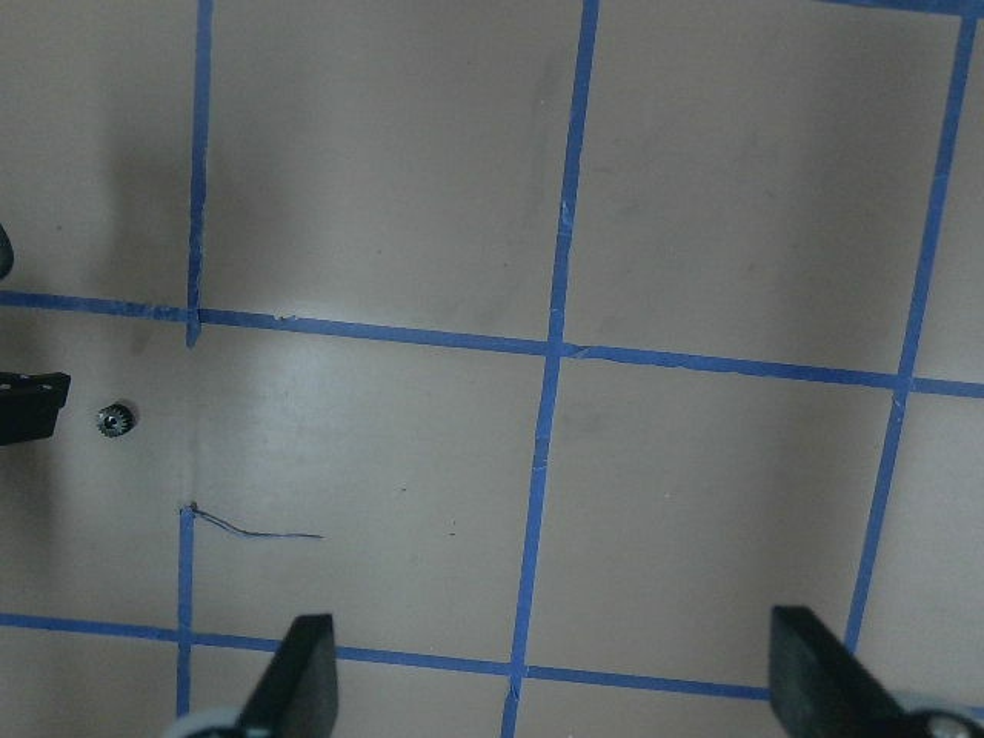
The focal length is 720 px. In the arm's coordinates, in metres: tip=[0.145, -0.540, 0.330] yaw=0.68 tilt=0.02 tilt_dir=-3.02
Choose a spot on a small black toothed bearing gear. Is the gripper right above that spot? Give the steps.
Small black toothed bearing gear: pixel (114, 422)
Going straight down, the gripper lands at: (524, 405)
Offset right in the image ≈ -0.285 m
Offset up in the image ≈ -0.005 m
Image right, in the arm's axes = (cos(yaw), sin(yaw)) = (cos(0.68), sin(0.68)) = (0.778, 0.629)
Image up, in the arm's axes = (-sin(yaw), cos(yaw)) = (-0.629, 0.778)
Move = offset right × image right + offset up × image up = -0.285 × (0.778, 0.629) + (-0.005) × (-0.629, 0.778) = (-0.219, -0.183) m
Goal = tip + move = (0.145, -0.540) + (-0.219, -0.183) = (-0.074, -0.723) m
Distance to move = √((-0.219)² + (-0.183)²) = 0.285 m
Lined up (within 0.02 m)? 0.285 ≥ 0.02, so no
